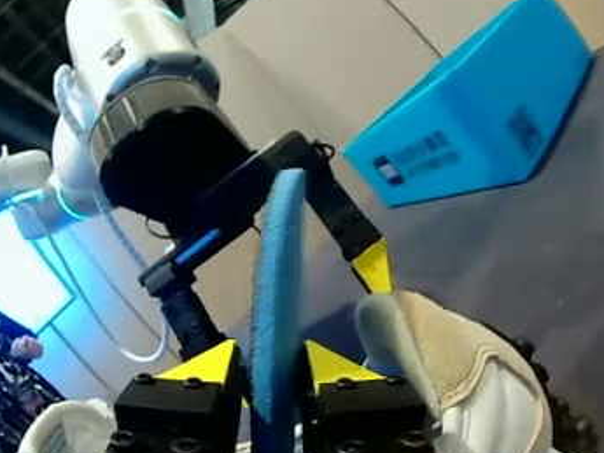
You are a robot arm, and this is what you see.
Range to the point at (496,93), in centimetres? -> 33.0
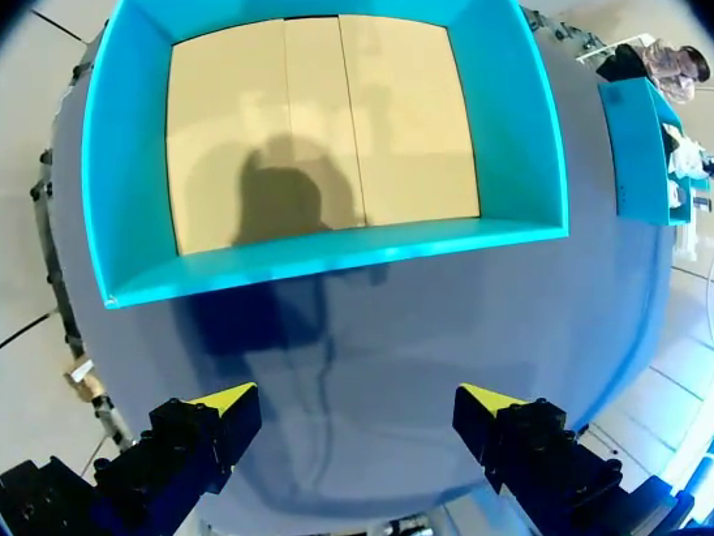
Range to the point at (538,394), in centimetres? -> 42.5
